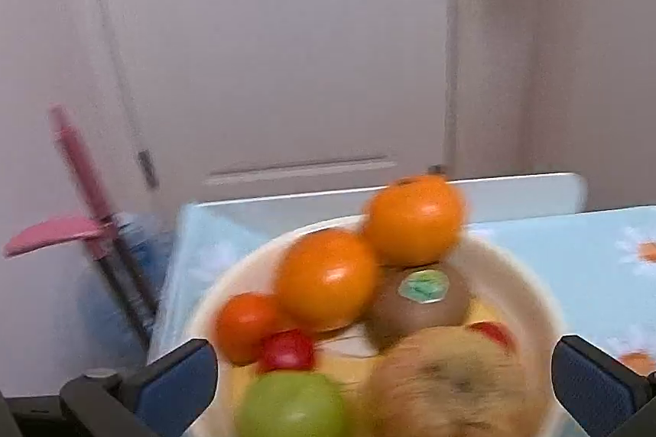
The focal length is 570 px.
Query: For a two-finger grasp, how wide is the small orange at pixel (414, 219)? A rough figure will do.
Result: 6 cm.
Query: For the green apple at pixel (291, 419) and the red fruit at pixel (287, 350), which is farther from the camera?
Result: The red fruit.
Query: Report the point-to-point distance between the red fruit at pixel (287, 350) and the small orange at pixel (414, 219). A rough figure will do.
Result: 10 cm.
